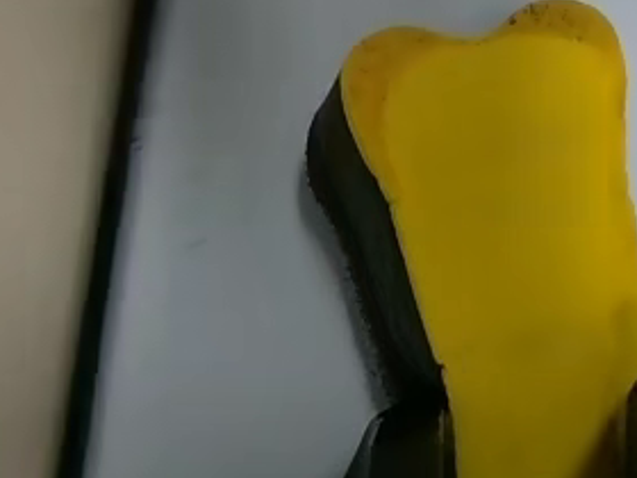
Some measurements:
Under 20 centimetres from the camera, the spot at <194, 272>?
yes

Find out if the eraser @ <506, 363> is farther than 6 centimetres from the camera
yes

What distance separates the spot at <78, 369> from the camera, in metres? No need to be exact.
0.11 metres

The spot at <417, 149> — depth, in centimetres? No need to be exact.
9 centimetres

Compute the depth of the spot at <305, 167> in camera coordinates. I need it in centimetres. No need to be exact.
10 centimetres

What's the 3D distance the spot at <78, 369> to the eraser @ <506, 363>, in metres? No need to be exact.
0.05 metres

